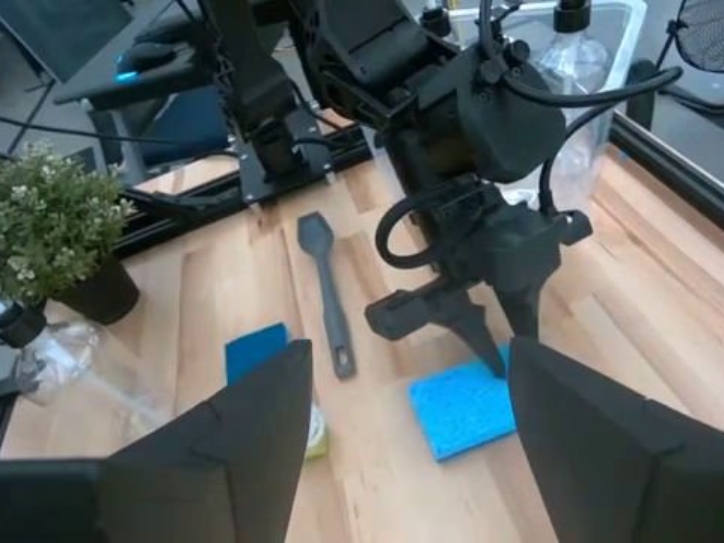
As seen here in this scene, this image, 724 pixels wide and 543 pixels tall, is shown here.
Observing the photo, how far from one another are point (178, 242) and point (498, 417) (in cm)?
48.0

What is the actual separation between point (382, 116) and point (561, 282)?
0.783 ft

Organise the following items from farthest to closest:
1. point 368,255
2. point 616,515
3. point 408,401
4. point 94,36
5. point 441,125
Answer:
point 94,36
point 368,255
point 408,401
point 441,125
point 616,515

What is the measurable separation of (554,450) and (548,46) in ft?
1.52

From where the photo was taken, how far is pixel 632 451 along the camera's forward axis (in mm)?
64

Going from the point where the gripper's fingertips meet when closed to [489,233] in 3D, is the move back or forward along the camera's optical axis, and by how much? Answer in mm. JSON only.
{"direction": "forward", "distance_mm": 201}

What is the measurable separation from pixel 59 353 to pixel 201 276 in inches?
9.11

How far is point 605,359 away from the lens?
0.38 m

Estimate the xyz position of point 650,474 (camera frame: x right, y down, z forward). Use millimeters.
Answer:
(37, 26, 61)

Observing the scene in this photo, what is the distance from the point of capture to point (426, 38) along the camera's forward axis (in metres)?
0.31

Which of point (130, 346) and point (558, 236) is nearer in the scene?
point (558, 236)

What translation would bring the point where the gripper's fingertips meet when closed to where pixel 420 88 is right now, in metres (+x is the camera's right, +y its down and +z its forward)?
(0.024, -0.132, 0.191)

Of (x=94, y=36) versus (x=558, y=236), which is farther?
(x=94, y=36)

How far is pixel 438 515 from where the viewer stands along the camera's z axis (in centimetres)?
33.5

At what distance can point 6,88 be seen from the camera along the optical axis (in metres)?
4.46

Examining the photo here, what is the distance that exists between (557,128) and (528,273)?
0.09 metres

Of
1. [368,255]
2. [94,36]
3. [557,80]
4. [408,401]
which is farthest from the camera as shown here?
[94,36]

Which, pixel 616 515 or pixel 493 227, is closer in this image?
pixel 616 515

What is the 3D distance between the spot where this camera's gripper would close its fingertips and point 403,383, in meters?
0.32

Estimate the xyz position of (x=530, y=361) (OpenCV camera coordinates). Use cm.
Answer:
(3.2, 1.7, 9.2)

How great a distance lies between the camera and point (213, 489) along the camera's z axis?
5.3cm

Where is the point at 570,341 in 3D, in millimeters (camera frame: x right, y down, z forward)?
(171, 57, 395)

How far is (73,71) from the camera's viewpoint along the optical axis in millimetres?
1350

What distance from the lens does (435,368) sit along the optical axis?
41.3 centimetres

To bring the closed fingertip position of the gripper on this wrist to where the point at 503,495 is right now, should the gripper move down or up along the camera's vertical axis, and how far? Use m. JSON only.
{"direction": "down", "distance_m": 0.135}

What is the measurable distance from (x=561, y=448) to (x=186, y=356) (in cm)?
48.1

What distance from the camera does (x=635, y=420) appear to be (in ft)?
0.22
